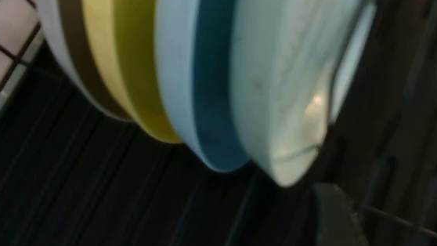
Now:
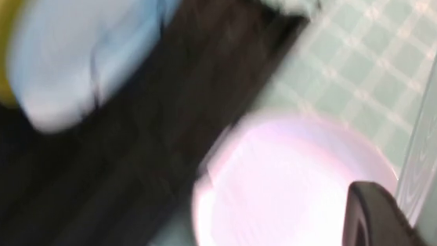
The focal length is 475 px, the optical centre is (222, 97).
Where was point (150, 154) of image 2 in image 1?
[377, 170]
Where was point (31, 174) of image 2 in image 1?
[236, 225]
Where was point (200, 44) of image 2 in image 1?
[395, 10]
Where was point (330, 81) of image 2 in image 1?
out of view
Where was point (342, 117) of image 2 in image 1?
out of view
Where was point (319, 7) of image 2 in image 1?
out of view
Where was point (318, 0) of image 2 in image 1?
out of view
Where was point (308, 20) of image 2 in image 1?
out of view
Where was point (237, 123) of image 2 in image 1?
out of view
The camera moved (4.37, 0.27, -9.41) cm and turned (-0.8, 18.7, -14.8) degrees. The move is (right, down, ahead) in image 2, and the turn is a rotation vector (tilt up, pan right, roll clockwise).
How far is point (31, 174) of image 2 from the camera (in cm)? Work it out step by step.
Match in image 1: (236, 225)
Lens distortion: small
Without the rotation = (236, 225) rotated by (0.8, -18.7, 14.8) degrees = (44, 203)
Disparity in y = 203 − 174 = 29 px
Pixels from centre = 203 − 97 = 106 px
Depth = (focal length × move down − pixels from centre × move ahead) / disparity = (475 × 0.27 − 106 × (-9.41)) / 29 = (128.25 − (-997.46)) / 29 = 1125.71 / 29 = 38.8 cm
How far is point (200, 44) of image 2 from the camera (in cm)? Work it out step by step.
Match in image 1: (395, 10)
Lens distortion: small
Without the rotation = (395, 10) rotated by (0.8, -18.7, 14.8) degrees = (251, 34)
Disparity in x = 251 − 200 = 51 px
Pixels from centre = 251 − 222 = 29 px
Depth = (focal length × move right − pixels from centre × move ahead) / disparity = (475 × 4.37 − 29 × (-9.41)) / 51 = (2075.75 − (-272.89)) / 51 = 2348.64 / 51 = 46.1 cm
